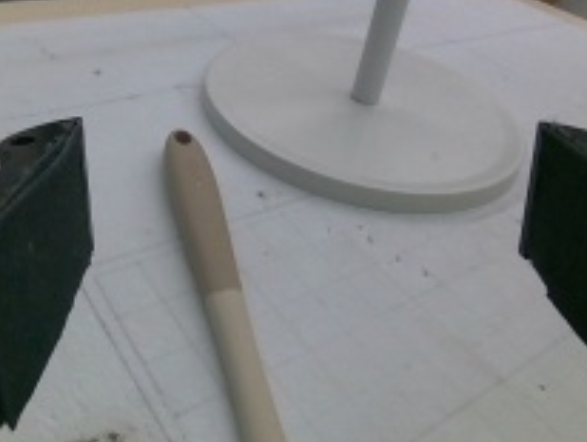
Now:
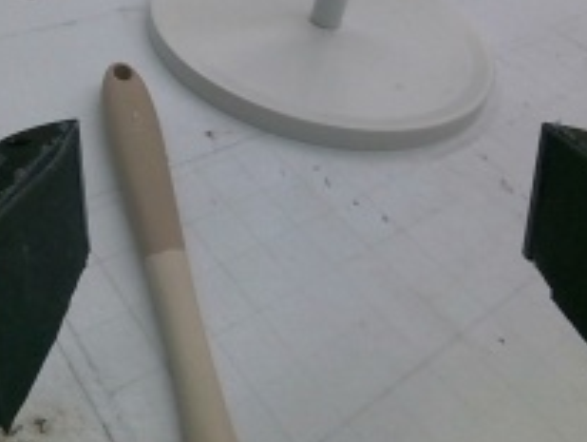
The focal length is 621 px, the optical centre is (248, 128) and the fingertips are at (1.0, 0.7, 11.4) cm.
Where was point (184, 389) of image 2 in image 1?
[243, 414]
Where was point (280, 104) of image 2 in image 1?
[324, 168]
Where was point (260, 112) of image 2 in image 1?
[306, 175]
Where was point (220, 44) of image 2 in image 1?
[269, 116]
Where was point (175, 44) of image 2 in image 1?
[228, 114]
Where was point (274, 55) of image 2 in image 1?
[319, 126]
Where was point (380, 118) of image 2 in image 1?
[418, 183]
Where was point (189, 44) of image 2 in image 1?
[241, 115]
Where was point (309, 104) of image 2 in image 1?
[351, 169]
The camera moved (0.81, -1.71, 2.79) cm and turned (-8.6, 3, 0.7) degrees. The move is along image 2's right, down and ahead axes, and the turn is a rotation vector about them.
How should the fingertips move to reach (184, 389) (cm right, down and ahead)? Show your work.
In image 1: (243, 414)
Lens distortion: small
With the camera's turn undone = (243, 414) rotated by (8.6, -3, -0.7) degrees = (214, 308)
Disparity in y = 308 - 389 = -81 px
Pixels from centre = 308 - 128 = 180 px
Depth = (focal length * move down - pixels from centre * move ahead) / disparity = (621 * (-1.71) - 180 * 2.79) / (-81) = (-1061.91 - 502.2) / (-81) = -1564.11 / (-81) = 19.3 cm
Right of the camera = (x - centre x) * depth / focal length = (184 - 248) * 19.3 / 621 = -2.0 cm
Down from the camera = (y - centre y) * depth / focal length = (389 - 128) * 19.3 / 621 = 8.1 cm
From the fingertips = (right, down, depth) - fingertips = (-2.0, 8.1, 19.3) - (1.0, 0.7, 11.4) = (-3.0, 7.4, 7.9) cm
Between the fingers? no
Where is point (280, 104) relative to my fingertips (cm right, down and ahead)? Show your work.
In image 1: (324, 168)
Lens distortion: small
With the camera's turn undone = (324, 168) rotated by (8.6, -3, -0.7) degrees = (291, 74)
Disparity in y = 74 - 104 = -30 px
Pixels from centre = 74 - 128 = -54 px
Depth = (focal length * move down - pixels from centre * move ahead) / disparity = (621 * (-1.71) - (-54) * 2.79) / (-30) = (-1061.91 - (-150.66)) / (-30) = -911.25 / (-30) = 30.4 cm
Right of the camera = (x - centre x) * depth / focal length = (280 - 248) * 30.4 / 621 = 1.6 cm
Down from the camera = (y - centre y) * depth / focal length = (104 - 128) * 30.4 / 621 = -1.2 cm
From the fingertips = (right, down, depth) - fingertips = (1.6, -1.2, 30.4) - (1.0, 0.7, 11.4) = (0.6, -1.9, 19.0) cm
Between the fingers? no
